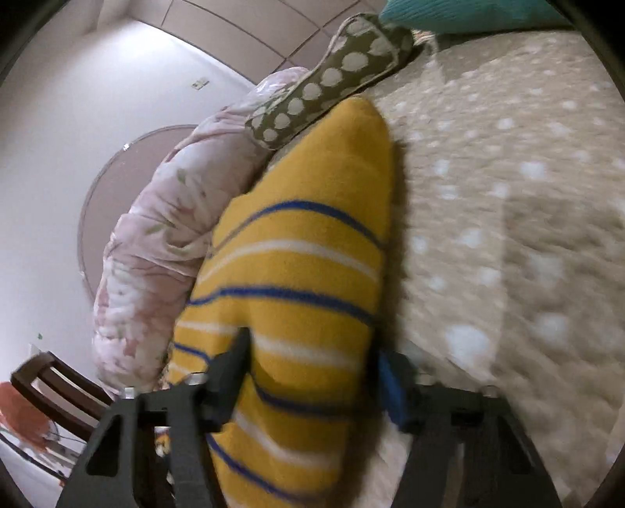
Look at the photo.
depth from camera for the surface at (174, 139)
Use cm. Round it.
The camera is 122 cm from the surface at (174, 139).
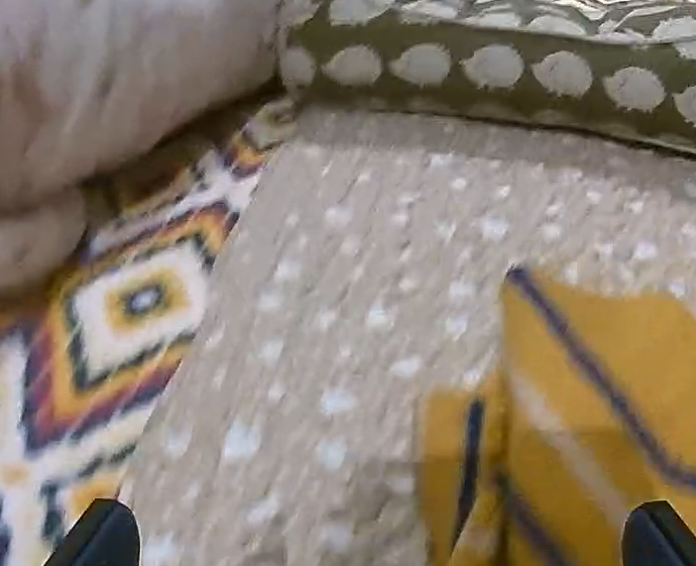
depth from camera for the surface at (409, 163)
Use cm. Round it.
The camera is 43 cm from the surface at (409, 163).
